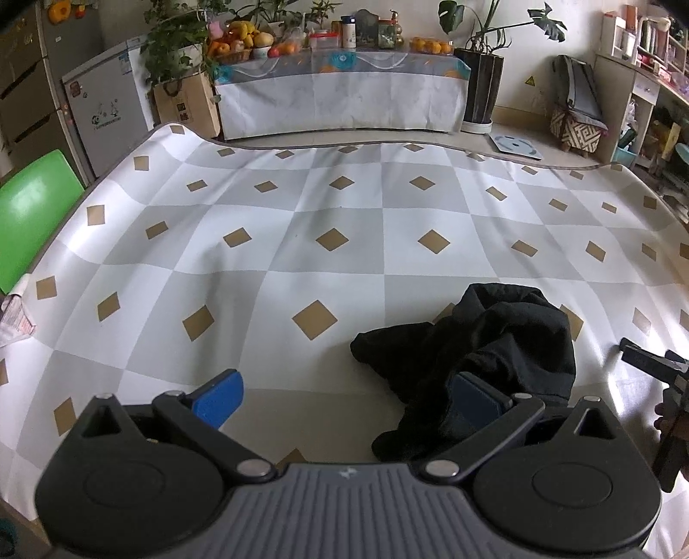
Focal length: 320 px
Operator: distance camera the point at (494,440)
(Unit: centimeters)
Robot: about 6.8 centimeters
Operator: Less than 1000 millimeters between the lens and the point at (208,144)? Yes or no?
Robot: yes
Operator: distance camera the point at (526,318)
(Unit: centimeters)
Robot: about 24.6 centimeters
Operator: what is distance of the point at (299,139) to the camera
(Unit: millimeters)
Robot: about 1403 millimeters
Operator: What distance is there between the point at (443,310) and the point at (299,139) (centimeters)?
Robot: about 132.7 centimeters
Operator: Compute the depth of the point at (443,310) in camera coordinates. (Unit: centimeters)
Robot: about 39.1 centimeters
